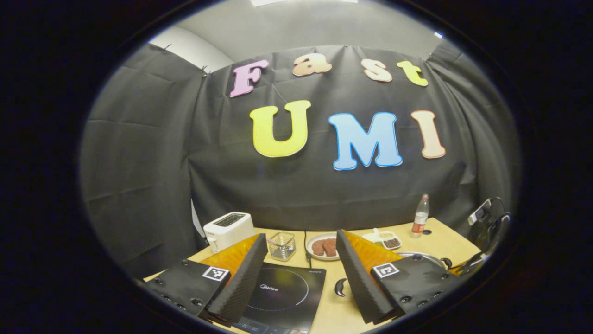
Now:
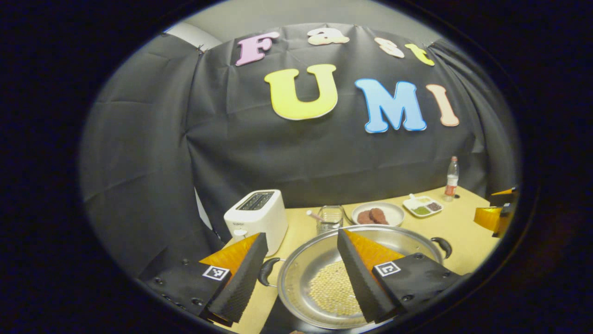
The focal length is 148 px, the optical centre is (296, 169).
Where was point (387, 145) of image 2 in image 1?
[356, 181]
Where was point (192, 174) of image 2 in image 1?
[190, 190]
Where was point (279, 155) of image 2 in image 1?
[256, 184]
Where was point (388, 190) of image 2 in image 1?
[353, 223]
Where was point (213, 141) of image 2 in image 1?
[208, 166]
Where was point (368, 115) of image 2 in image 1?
[337, 153]
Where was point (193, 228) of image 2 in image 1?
[187, 233]
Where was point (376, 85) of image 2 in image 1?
[350, 119]
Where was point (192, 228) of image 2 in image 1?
[185, 233]
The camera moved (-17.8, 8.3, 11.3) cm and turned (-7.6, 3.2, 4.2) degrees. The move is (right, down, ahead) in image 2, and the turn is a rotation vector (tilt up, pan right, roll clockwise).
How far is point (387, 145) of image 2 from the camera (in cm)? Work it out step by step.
Match in image 1: (356, 181)
Lens distortion: too large to triangulate
Depth: about 59.2 cm
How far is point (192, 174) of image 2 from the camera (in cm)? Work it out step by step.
Match in image 1: (190, 190)
Lens distortion: too large to triangulate
Depth: about 67.5 cm
